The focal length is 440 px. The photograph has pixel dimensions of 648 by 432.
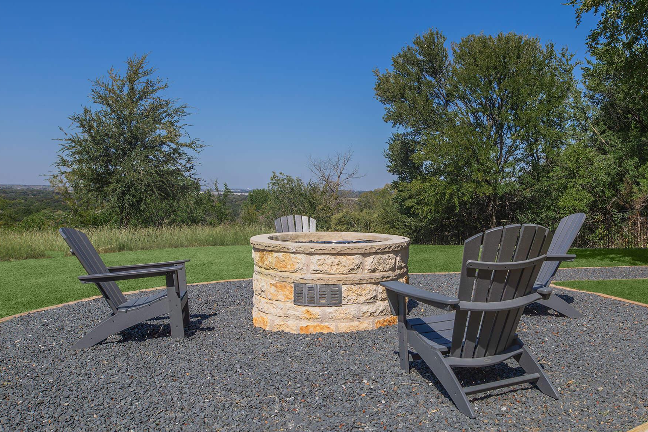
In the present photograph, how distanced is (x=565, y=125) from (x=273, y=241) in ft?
61.2

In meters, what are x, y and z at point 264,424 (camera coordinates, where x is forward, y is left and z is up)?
(2.69, 0.37, -1.30)

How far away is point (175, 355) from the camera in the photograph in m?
3.94

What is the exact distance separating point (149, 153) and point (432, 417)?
61.3 feet

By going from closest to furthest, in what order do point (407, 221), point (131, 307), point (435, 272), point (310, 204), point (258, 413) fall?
1. point (258, 413)
2. point (131, 307)
3. point (435, 272)
4. point (310, 204)
5. point (407, 221)

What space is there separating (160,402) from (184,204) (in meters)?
17.3

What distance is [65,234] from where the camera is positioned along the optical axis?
4.41 m

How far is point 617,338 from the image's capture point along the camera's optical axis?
411cm

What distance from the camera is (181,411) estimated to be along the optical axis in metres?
2.89

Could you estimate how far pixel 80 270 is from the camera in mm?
9610

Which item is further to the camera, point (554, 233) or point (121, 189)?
point (121, 189)

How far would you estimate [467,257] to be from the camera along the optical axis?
2.69m

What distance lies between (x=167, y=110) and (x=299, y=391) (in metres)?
19.1

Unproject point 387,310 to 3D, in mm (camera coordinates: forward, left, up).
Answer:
(4605, -674, -997)

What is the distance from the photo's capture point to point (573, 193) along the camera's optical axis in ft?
53.7

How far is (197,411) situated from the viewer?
288cm

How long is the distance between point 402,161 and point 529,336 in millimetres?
21630

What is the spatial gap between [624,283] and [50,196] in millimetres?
46758

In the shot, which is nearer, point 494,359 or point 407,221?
point 494,359

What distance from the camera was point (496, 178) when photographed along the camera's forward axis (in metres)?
18.5

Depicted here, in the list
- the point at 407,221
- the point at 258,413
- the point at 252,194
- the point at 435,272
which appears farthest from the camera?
the point at 252,194

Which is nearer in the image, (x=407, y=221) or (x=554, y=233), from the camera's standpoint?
(x=554, y=233)

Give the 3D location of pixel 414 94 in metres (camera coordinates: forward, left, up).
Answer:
(24.34, -4.93, 6.54)
